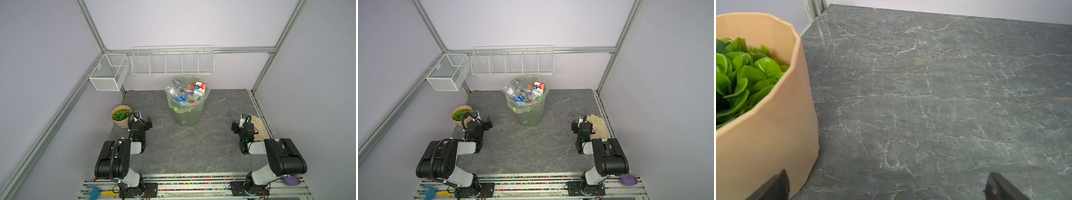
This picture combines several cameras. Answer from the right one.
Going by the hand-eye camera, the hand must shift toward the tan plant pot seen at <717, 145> up.
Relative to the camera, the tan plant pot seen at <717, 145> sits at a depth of 9 cm.
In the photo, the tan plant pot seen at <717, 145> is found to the left of the gripper.
